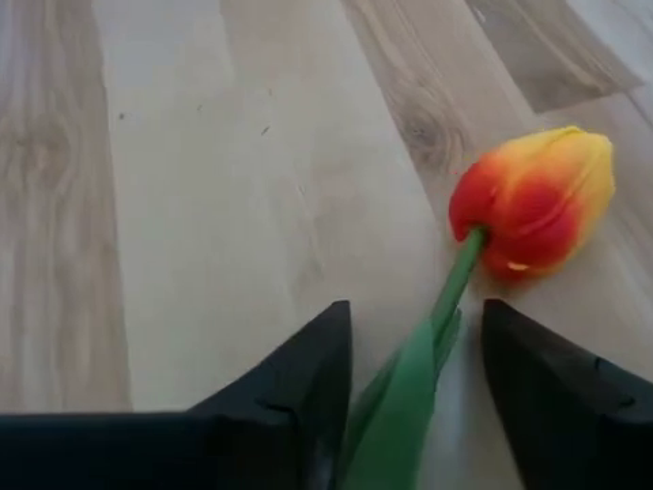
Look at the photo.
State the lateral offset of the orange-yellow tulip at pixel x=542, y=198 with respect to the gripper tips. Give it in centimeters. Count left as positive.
-2.4
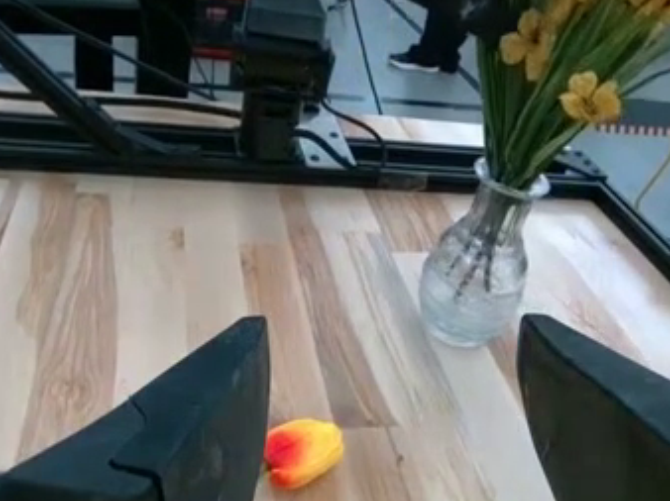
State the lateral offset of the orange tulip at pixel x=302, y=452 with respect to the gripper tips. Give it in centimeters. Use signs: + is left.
3.0
